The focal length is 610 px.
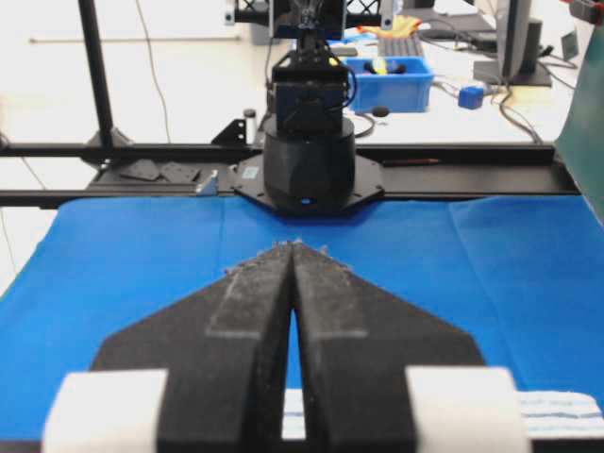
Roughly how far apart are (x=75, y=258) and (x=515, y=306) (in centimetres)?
48.3

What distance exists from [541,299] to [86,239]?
0.518m

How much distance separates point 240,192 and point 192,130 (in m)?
0.441

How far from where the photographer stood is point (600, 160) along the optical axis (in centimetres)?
73.3

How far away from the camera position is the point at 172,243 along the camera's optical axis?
0.728 meters

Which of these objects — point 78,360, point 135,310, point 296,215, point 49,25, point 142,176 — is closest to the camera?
point 78,360

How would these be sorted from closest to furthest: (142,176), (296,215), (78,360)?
(78,360), (296,215), (142,176)

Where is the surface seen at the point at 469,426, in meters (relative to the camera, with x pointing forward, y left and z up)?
(0.079, -0.022, -0.024)

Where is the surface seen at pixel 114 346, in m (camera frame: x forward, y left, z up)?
(0.086, 0.026, -0.015)

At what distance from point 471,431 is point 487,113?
1182 millimetres

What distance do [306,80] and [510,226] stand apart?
0.311 meters

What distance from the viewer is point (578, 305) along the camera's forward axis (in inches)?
24.84

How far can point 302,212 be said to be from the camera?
762mm

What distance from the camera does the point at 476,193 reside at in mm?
840

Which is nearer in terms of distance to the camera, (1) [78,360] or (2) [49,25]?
(1) [78,360]

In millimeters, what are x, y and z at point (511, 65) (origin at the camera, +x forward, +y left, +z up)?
(1357, -473, 377)

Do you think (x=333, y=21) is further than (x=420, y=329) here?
Yes

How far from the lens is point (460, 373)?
0.257 feet

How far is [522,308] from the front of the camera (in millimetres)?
625

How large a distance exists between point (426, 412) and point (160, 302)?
0.050m

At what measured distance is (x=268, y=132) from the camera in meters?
0.773

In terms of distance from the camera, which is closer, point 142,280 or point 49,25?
point 142,280

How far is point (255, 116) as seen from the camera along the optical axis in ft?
3.185
